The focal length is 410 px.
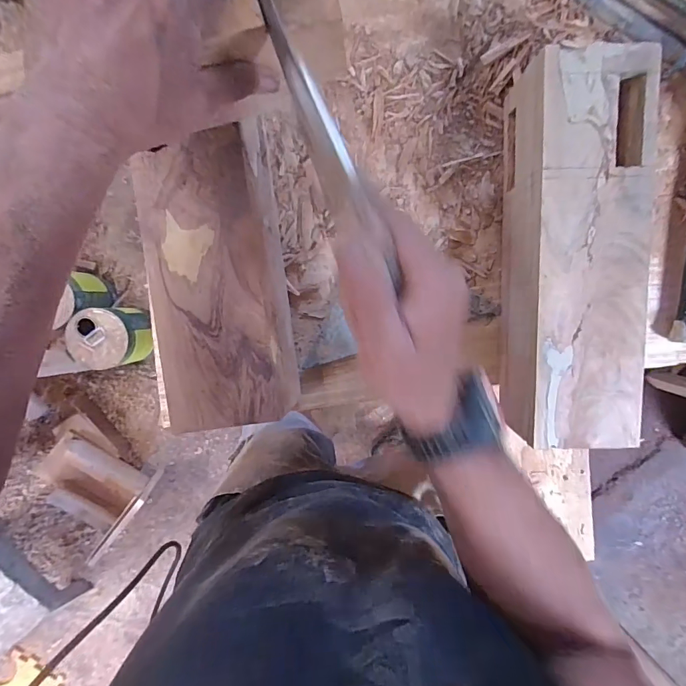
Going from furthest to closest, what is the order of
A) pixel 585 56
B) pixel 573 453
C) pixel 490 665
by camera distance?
pixel 573 453 > pixel 585 56 > pixel 490 665

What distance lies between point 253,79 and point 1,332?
22.2 cm

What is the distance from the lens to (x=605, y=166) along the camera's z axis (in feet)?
1.136

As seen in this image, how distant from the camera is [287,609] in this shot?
0.823ft

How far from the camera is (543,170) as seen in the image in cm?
35.2

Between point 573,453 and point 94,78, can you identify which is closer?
point 94,78

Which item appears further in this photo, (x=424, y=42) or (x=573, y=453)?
(x=573, y=453)

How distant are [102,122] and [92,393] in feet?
4.042

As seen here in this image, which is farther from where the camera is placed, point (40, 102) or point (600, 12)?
point (600, 12)

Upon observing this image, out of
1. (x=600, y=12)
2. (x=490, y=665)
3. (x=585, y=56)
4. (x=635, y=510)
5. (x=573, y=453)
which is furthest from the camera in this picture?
(x=635, y=510)

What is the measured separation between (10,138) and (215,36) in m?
0.127

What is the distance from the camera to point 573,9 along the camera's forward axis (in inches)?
16.73

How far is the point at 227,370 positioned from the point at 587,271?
0.341m

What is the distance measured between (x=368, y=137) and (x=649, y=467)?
1.334 m

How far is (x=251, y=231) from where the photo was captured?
1.254 ft

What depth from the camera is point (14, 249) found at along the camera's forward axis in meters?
0.231

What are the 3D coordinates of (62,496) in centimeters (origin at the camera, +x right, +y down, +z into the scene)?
(-79.7, 44.3, 125.7)

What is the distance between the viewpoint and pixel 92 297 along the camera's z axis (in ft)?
3.813

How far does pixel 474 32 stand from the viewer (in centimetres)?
43.6

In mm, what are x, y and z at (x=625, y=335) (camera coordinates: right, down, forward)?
(262, -7, 362)

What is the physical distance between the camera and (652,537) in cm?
125.3

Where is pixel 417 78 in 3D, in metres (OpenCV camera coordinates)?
(0.084, -0.290, 0.449)

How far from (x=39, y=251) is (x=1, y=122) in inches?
2.67
